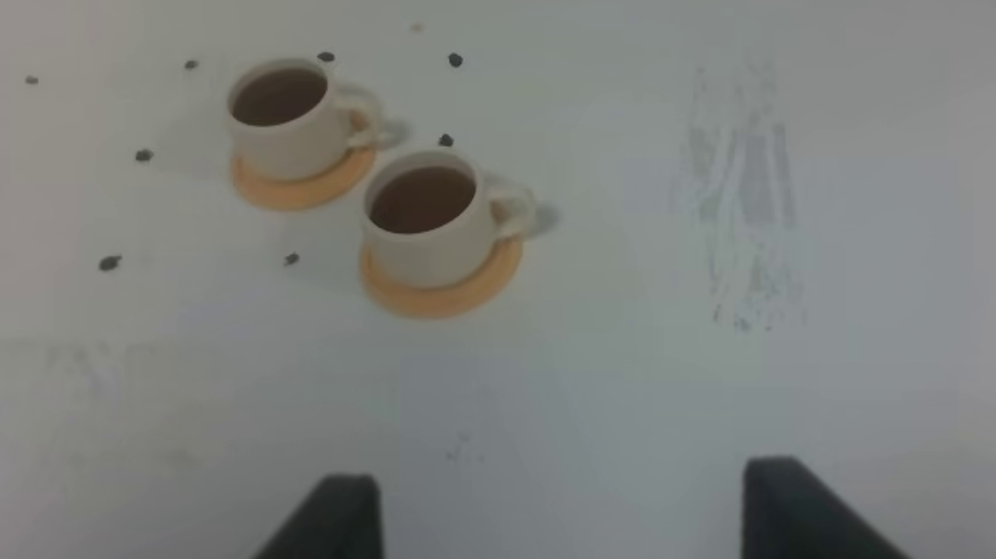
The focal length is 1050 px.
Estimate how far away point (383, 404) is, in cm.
42.4
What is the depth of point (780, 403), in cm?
40.0
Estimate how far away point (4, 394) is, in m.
0.452
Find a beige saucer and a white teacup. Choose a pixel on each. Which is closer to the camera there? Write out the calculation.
Beige saucer: pixel (270, 194), depth ≈ 50.6 cm
White teacup: pixel (417, 255), depth ≈ 43.1 cm
Depths: 43.1 < 50.6
Closer: white teacup
